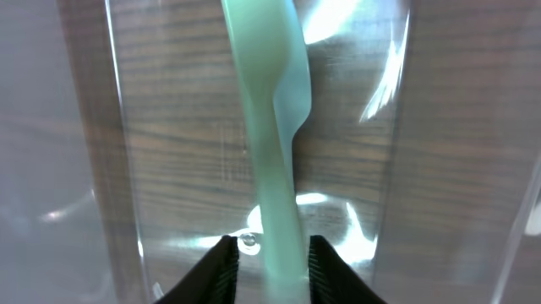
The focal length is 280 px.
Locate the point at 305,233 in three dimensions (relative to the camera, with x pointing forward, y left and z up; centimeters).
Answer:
(17.7, -2.4, -5.3)

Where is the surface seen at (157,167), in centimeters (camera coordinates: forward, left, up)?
(17.6, 7.1, -1.1)

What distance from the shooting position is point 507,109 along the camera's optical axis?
0.463ft

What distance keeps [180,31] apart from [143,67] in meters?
0.031

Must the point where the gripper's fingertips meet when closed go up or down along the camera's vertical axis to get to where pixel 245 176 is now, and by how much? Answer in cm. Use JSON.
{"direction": "up", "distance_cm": 1.9}

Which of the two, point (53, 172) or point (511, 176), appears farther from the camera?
point (53, 172)

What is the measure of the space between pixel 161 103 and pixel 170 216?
77 mm

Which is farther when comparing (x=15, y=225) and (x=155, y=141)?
(x=15, y=225)

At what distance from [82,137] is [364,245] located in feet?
0.639

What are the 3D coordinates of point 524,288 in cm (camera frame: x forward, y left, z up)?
(16.9, -15.9, -8.5)

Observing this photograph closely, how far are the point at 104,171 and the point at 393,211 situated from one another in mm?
187

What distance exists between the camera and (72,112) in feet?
0.566

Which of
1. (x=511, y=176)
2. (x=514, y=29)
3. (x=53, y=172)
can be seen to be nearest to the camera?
(x=514, y=29)

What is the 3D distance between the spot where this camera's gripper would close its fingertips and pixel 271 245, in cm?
8.2

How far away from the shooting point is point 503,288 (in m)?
0.171

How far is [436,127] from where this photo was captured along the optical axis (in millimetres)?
148

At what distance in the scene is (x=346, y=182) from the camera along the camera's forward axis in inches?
6.45

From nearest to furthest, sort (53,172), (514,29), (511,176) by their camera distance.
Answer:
(514,29), (511,176), (53,172)

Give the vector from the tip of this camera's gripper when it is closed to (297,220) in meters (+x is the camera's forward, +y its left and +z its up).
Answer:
(0.078, -0.019, -0.009)

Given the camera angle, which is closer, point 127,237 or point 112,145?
point 112,145

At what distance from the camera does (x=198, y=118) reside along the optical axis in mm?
163

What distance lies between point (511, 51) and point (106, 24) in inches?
8.37

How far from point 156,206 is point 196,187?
0.110 ft

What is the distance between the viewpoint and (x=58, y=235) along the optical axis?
0.204 m

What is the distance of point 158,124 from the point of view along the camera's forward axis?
167 millimetres

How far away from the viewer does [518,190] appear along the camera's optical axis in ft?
0.500

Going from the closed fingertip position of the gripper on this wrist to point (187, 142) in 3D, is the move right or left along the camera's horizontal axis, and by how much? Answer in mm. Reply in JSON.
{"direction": "left", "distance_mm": 49}
